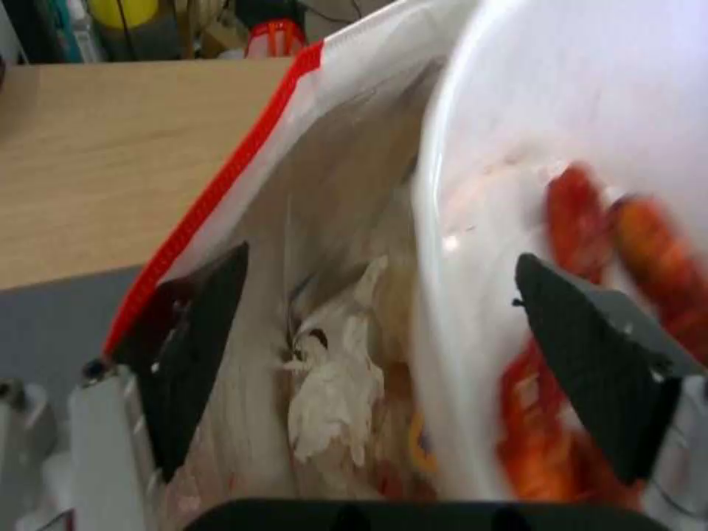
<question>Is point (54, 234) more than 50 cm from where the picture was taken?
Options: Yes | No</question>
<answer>No</answer>
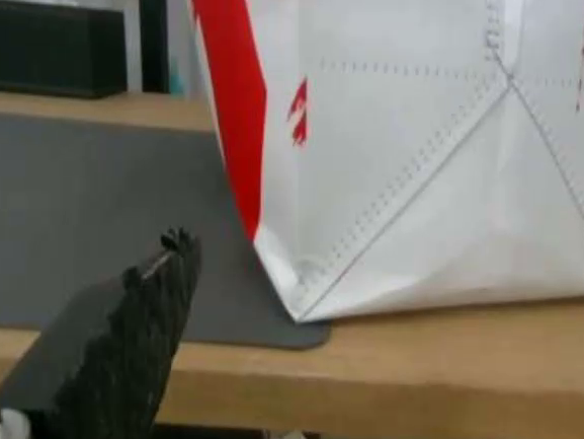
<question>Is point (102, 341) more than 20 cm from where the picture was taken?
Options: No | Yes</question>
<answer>No</answer>
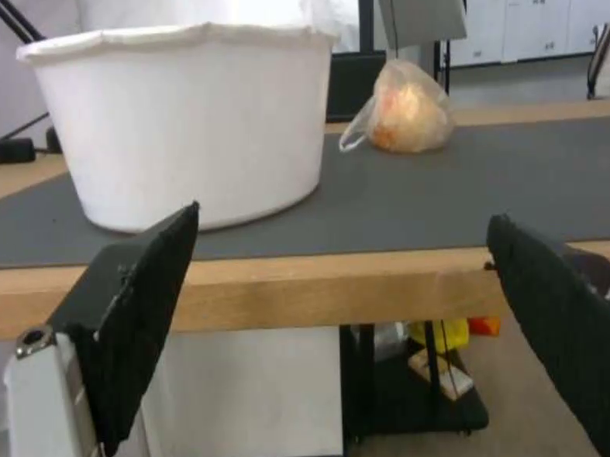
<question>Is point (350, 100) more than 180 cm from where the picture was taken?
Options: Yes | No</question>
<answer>No</answer>
